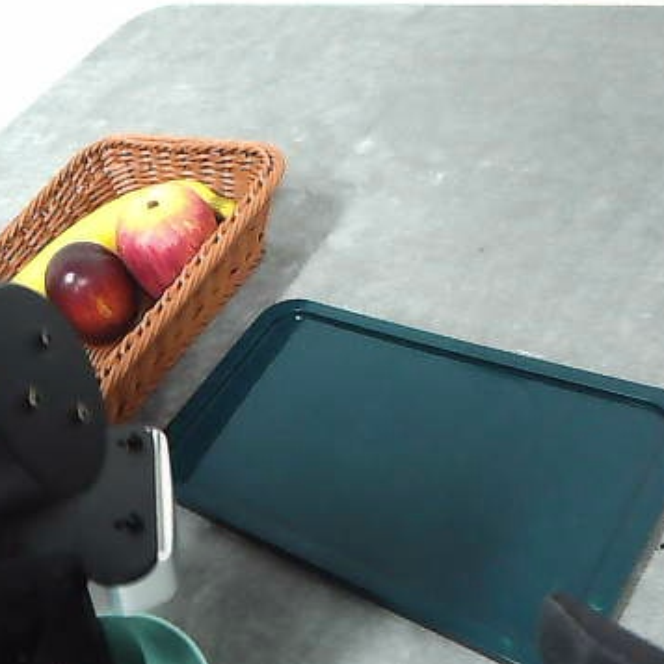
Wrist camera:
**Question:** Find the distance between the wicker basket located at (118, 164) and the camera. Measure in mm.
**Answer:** 661

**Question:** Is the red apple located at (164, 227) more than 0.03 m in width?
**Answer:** Yes

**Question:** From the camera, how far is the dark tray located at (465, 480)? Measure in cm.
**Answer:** 42.4

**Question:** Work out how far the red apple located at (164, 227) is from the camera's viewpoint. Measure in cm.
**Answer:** 53.7

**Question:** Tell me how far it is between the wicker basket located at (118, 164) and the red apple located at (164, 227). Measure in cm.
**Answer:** 15.3

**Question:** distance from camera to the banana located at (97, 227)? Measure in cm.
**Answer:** 59.5

